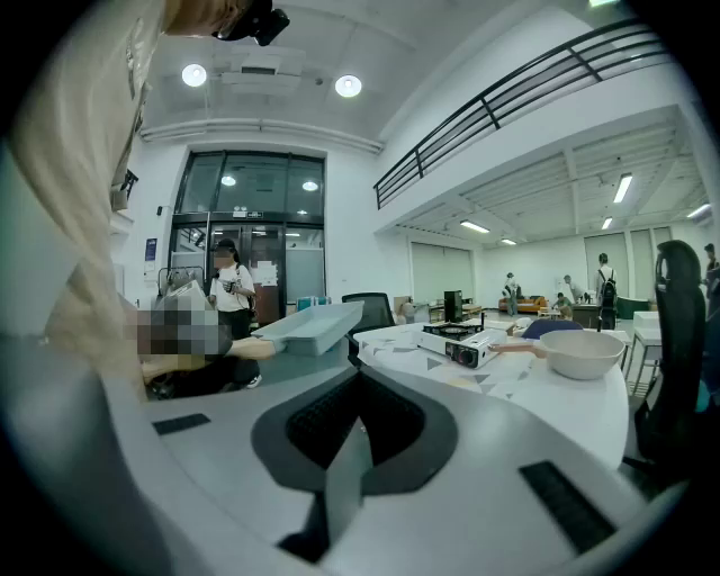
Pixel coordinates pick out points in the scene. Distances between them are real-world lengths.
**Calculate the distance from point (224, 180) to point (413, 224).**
Approximately 4.86 m

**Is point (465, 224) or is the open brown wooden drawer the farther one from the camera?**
Open brown wooden drawer not found

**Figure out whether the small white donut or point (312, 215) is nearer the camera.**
Not in view

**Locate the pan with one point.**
(302, 327)

